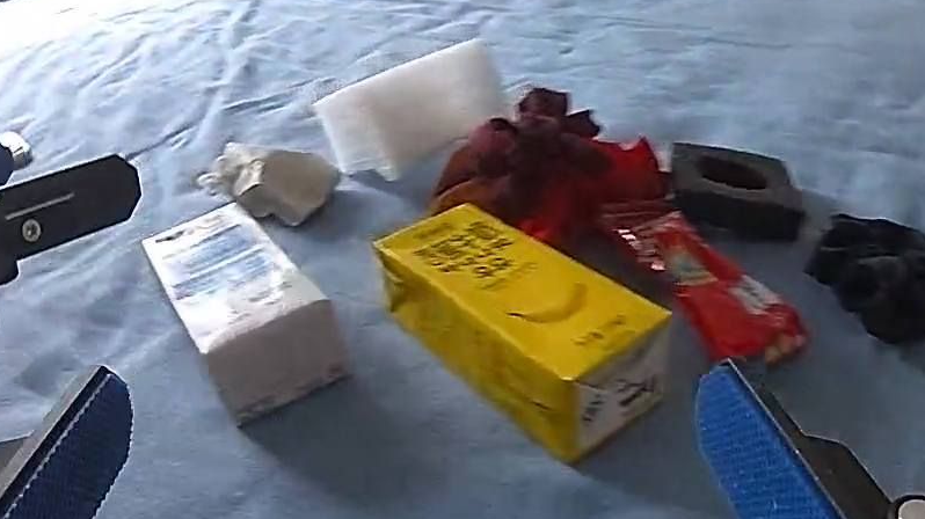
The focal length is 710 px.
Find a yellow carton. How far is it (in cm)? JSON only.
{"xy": [522, 319], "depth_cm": 23.5}
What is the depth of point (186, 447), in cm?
24.6
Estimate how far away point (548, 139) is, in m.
0.302
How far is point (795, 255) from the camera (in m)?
0.303
